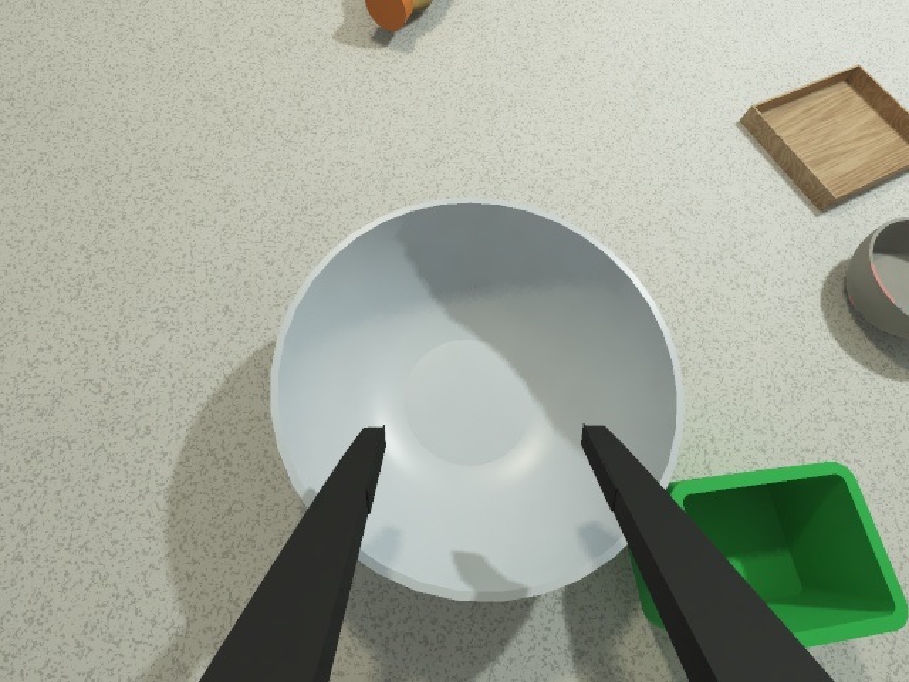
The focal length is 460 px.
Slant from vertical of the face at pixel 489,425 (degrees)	90
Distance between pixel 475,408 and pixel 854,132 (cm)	35
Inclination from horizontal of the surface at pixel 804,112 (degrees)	0
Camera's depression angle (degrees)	69
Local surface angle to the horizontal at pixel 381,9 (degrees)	90
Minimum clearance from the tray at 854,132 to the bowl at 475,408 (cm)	19
